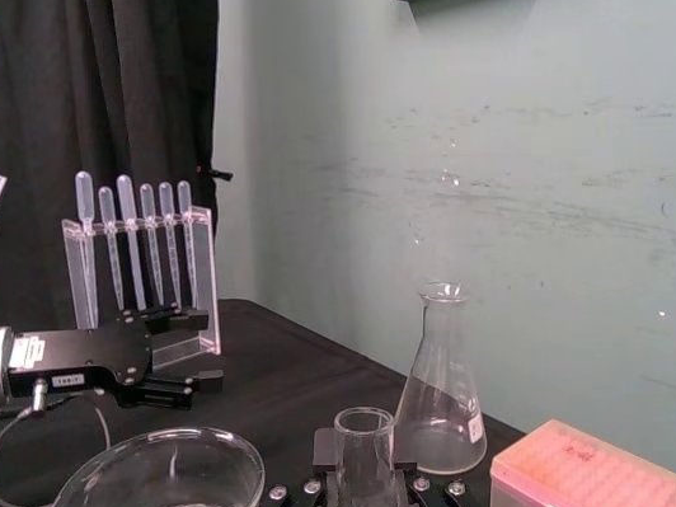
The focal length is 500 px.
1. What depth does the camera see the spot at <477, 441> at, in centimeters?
about 41.1 cm
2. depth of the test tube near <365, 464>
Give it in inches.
about 5.8 in
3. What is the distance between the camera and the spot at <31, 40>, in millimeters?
about 1010 mm
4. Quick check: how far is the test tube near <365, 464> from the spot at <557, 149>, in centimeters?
about 62.7 cm
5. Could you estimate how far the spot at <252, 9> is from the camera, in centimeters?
about 117.6 cm
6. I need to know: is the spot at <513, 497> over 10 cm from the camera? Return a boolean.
true
